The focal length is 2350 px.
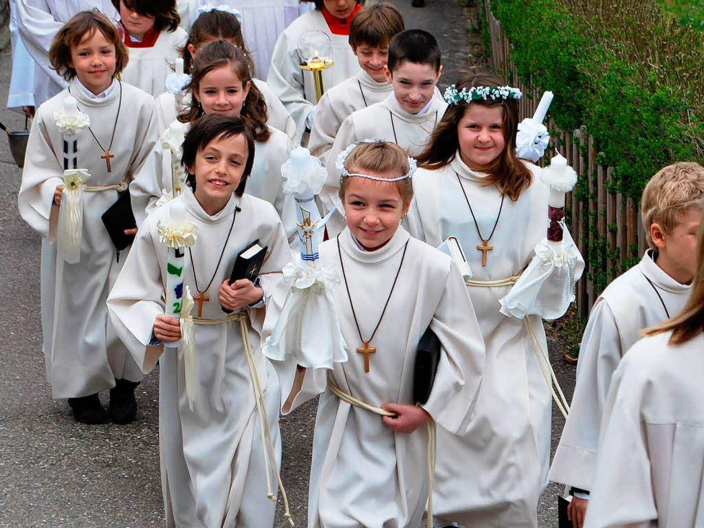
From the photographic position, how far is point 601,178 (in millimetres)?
13383

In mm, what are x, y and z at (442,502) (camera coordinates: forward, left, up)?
(9430, -363, -958)

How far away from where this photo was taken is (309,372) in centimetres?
816

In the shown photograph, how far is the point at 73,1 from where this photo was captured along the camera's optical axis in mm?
16750

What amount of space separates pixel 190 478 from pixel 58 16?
787 centimetres

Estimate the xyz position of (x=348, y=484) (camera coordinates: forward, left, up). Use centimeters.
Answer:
(828, 1, -78)

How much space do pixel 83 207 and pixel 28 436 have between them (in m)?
1.19

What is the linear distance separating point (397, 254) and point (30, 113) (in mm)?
9379

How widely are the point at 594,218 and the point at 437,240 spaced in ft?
14.5

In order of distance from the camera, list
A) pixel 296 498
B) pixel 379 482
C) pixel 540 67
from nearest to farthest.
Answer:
pixel 379 482 → pixel 296 498 → pixel 540 67

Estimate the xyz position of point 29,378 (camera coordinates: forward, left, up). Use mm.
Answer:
(13320, 1829, -649)

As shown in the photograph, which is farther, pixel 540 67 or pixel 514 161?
pixel 540 67

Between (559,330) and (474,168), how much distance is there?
5073 mm

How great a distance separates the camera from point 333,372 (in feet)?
28.0

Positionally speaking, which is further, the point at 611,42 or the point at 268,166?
the point at 611,42

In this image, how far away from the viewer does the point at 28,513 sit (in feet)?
33.9

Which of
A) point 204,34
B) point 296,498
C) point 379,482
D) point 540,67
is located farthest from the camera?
point 540,67

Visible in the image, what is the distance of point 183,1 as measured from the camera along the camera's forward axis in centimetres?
1616

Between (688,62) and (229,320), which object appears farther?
(688,62)

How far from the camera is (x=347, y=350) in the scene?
328 inches

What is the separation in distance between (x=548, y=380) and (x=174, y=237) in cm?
196

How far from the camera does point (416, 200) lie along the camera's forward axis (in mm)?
9781

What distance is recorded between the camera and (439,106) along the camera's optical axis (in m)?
12.1
